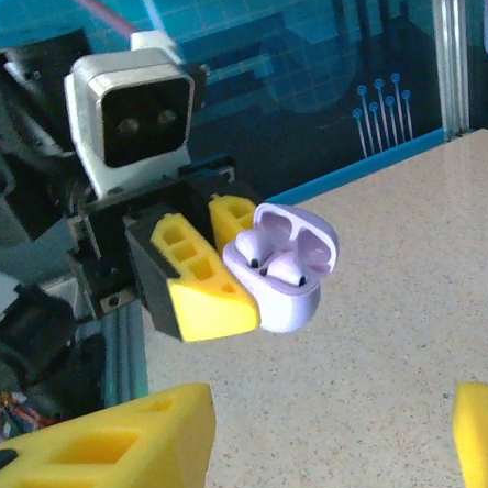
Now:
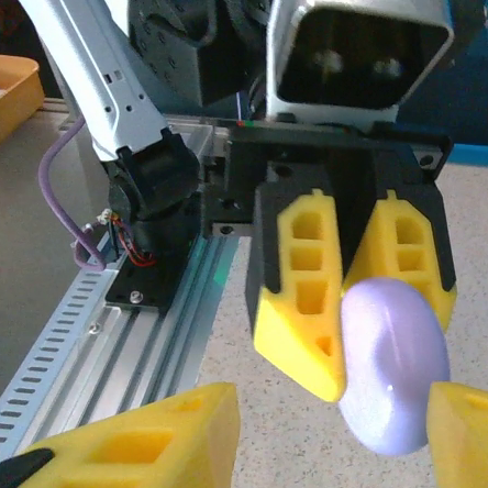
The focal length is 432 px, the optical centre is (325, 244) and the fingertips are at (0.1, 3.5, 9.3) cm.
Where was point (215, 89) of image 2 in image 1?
[37, 221]
